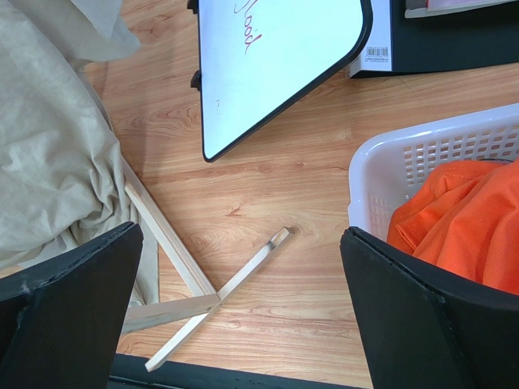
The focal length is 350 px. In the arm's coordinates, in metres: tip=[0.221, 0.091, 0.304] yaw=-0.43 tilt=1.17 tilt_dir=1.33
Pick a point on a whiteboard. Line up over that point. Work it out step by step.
Whiteboard: pixel (274, 42)
Where the gripper would land: (346, 263)
Error right in the picture: about -0.033 m
Error up in the picture: about 0.217 m
Picture right, in the arm's axes = (cos(yaw), sin(yaw)) = (cos(-0.43), sin(-0.43)) = (0.909, -0.417)
Picture up, in the arm's axes = (-sin(yaw), cos(yaw)) = (0.417, 0.909)
Move = error right * picture right + error up * picture up = -0.033 * (0.909, -0.417) + 0.217 * (0.417, 0.909) = (0.060, 0.211) m
Goal = tip + move = (0.221, 0.091) + (0.060, 0.211) = (0.281, 0.302) m
Length of the move = sqrt(0.060^2 + 0.211^2) = 0.219 m
Lined up to begin with (within 0.02 m)? 0.219 >= 0.02, so no
